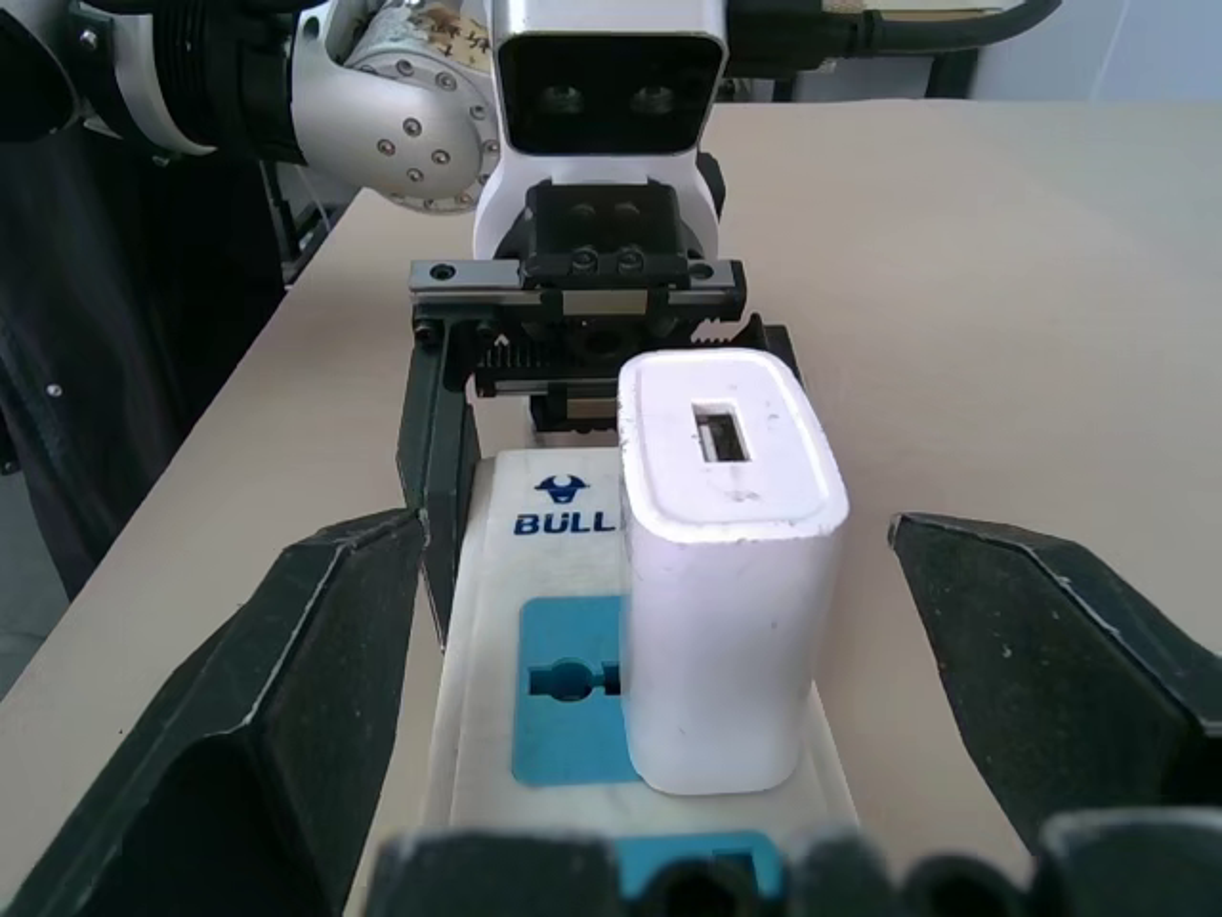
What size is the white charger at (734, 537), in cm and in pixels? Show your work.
Real size ≈ 5.9 cm
Edges: (730, 348), (740, 791)
Size in pixels = √((740 − 730)² + (791 − 348)²) = 443 px
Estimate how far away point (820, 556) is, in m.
0.08
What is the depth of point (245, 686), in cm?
6.0
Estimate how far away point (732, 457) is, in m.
0.09
